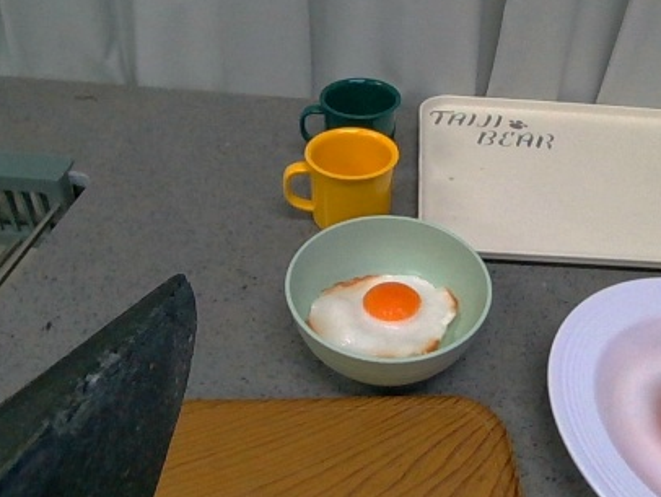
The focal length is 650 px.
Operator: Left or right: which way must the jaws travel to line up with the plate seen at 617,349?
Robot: In the photo, the plate seen at 617,349 is found to the right of the gripper.
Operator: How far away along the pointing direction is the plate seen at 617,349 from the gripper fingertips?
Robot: The forward offset of the plate seen at 617,349 from the gripper's fingertips along the tool axis is 9.4 in.
